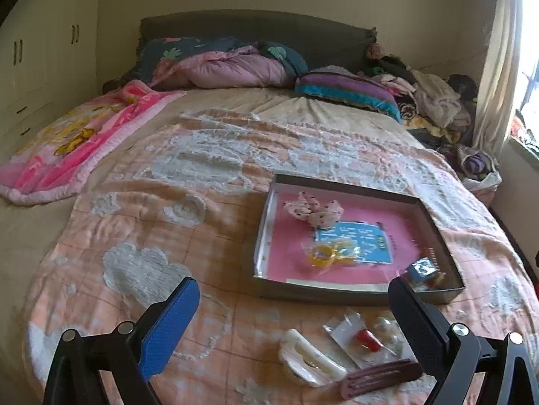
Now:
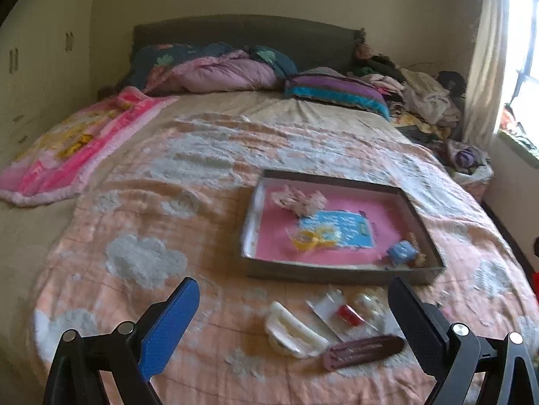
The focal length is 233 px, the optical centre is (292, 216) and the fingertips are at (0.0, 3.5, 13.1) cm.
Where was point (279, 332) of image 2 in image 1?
[295, 362]
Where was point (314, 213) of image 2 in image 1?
[331, 225]
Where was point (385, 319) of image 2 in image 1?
[403, 343]
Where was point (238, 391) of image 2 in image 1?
out of view
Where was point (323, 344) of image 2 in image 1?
[342, 374]
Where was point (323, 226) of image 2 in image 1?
[340, 240]
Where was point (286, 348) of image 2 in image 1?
[302, 379]
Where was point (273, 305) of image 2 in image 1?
[289, 333]
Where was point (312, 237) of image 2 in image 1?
[329, 253]
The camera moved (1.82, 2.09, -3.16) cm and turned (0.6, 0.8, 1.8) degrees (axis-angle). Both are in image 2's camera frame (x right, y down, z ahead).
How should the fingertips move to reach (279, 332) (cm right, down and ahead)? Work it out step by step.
Match in image 1: (295, 362)
Lens distortion: too large to triangulate
Estimated depth ≈ 22.1 cm
Right of the camera ≈ -1.3 cm
Down from the camera ≈ 12.1 cm
Offset = (right, down, depth) - fingertips = (-1.3, 12.1, 22.1) - (0.0, 3.5, 13.1) = (-1.3, 8.6, 9.0) cm
Is that point where the fingertips would close? no
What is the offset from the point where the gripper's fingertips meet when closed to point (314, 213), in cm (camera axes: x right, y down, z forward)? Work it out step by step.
Match in image 1: (331, 225)
Lens distortion: small
Without the rotation = (331, 225) rotated by (-0.6, -0.8, -1.8) degrees = (328, 226)
Disparity in x = 328 - 314 = 14 px
Pixels from centre = 328 - 292 = 36 px
Depth = (focal length * move right - pixels from centre * move ahead) / disparity = (233 * 1.82 - 36 * (-3.16)) / 14 = (424.06 - (-113.76)) / 14 = 537.82 / 14 = 38.4 cm
Right of the camera ≈ 3.8 cm
Down from the camera ≈ -0.5 cm
Offset = (right, down, depth) - fingertips = (3.8, -0.5, 38.4) - (0.0, 3.5, 13.1) = (3.8, -4.0, 25.3) cm
Is that point where the fingertips would close? no
